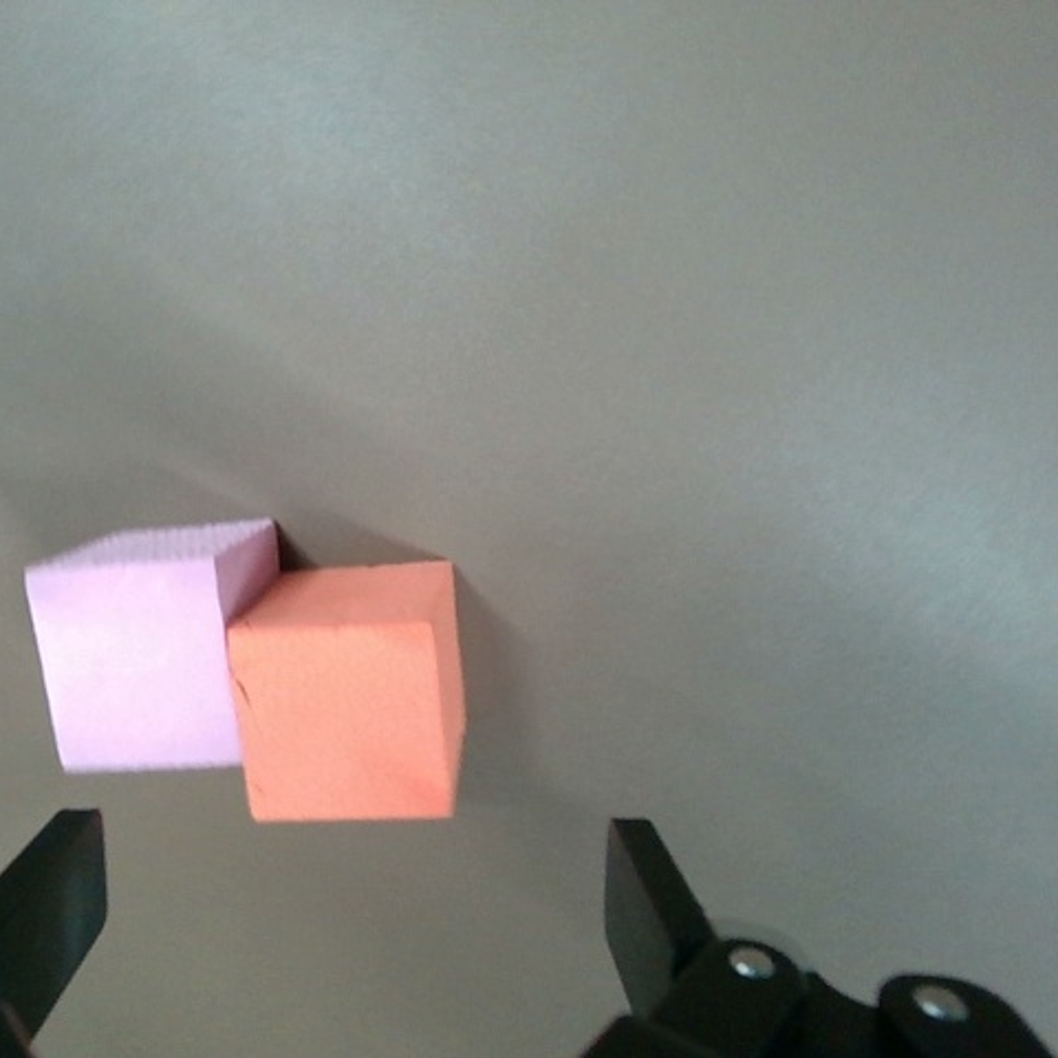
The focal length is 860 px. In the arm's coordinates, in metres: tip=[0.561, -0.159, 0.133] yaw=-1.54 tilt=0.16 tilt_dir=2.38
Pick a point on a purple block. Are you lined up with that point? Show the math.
Purple block: pixel (131, 607)
Spot straight below the gripper: (405, 705)
Gap right in the picture ≈ -0.079 m
Gap up in the picture ≈ 0.026 m
Picture right, in the arm's axes = (cos(yaw), sin(yaw)) = (cos(-1.54), sin(-1.54)) = (0.031, -1.000)
Picture up, in the arm's axes = (-sin(yaw), cos(yaw)) = (1.000, 0.031)
Move = gap right × picture right + gap up × picture up = -0.079 × (0.031, -1.000) + 0.026 × (1.000, 0.031) = (0.024, 0.080) m
New position = tip + move = (0.561, -0.159) + (0.024, 0.080) = (0.585, -0.079) m
Length of the move = √(0.024² + 0.080²) = 0.084 m
Lined up (within 0.02 m)? 0.084 ≥ 0.02, so no
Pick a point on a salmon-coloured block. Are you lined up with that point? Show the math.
Salmon-coloured block: pixel (347, 660)
Spot straight below the gripper: (405, 705)
Gap right in the picture ≈ -0.016 m
Gap up in the picture ≈ 0.013 m
Picture right, in the arm's axes = (cos(yaw), sin(yaw)) = (cos(-1.54), sin(-1.54)) = (0.031, -1.000)
Picture up, in the arm's axes = (-sin(yaw), cos(yaw)) = (1.000, 0.031)
Move = gap right × picture right + gap up × picture up = -0.016 × (0.031, -1.000) + 0.013 × (1.000, 0.031) = (0.013, 0.016) m
New position = tip + move = (0.561, -0.159) + (0.013, 0.016) = (0.574, -0.143) m
Length of the move = √(0.013² + 0.016²) = 0.021 m
Lined up (within 0.02 m)? 0.021 ≥ 0.02, so no
